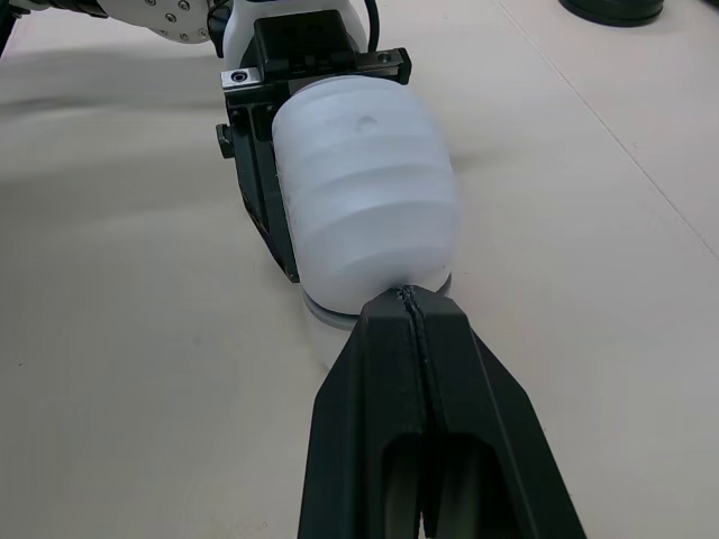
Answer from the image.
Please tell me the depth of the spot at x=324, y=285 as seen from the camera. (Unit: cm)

10.2 centimetres

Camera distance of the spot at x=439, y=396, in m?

0.061 metres

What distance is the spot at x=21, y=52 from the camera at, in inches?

11.8 inches

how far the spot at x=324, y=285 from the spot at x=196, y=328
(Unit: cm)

11.7 centimetres

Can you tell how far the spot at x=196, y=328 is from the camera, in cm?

19.7 centimetres

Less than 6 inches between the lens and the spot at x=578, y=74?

no

